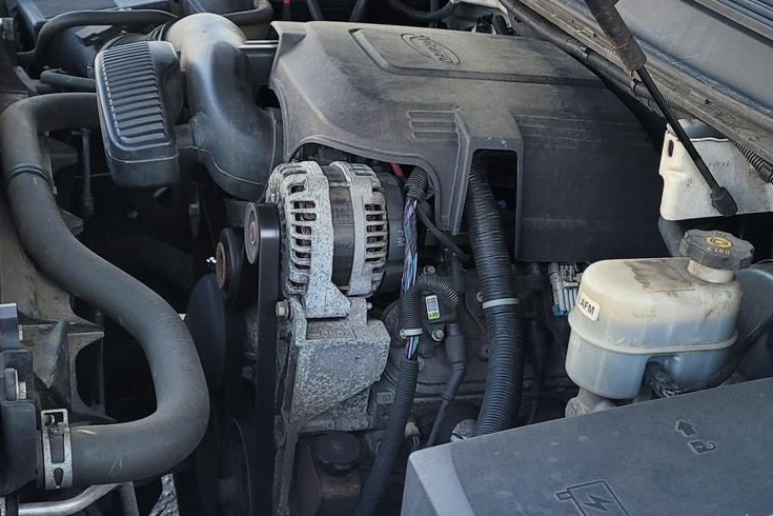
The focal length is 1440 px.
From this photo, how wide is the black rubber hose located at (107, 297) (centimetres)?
5 cm
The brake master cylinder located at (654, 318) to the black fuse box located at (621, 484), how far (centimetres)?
18 cm
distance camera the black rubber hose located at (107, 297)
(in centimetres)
133 cm
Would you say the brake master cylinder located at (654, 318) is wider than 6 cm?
yes
